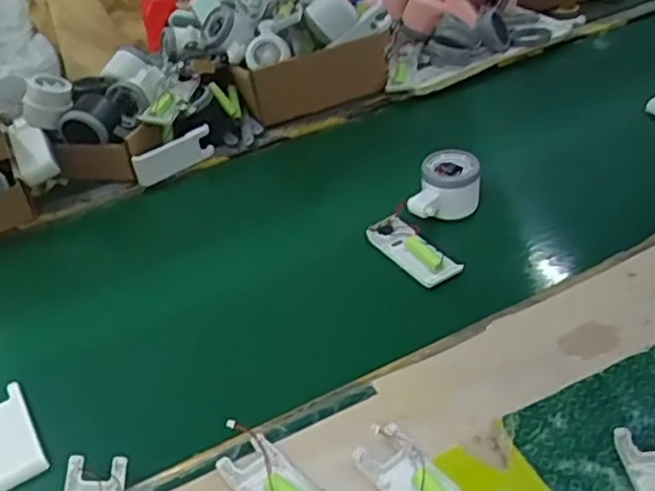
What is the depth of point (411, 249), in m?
0.67
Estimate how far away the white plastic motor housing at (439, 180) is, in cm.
70.9
